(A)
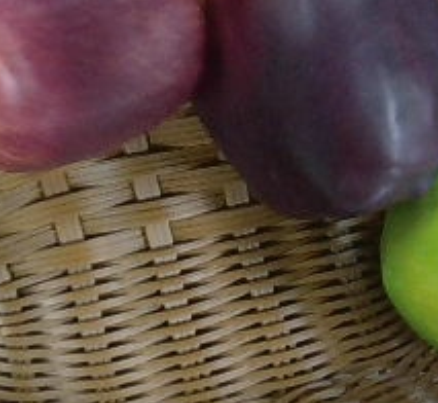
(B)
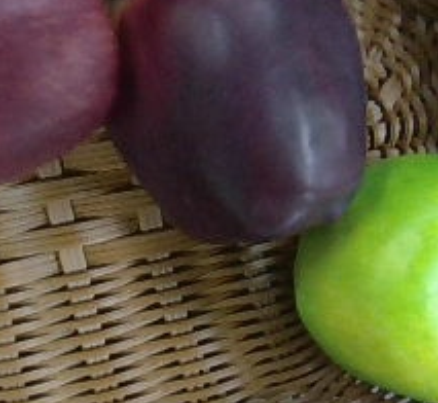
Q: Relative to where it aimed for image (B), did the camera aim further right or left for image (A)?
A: left
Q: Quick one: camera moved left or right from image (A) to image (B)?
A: right
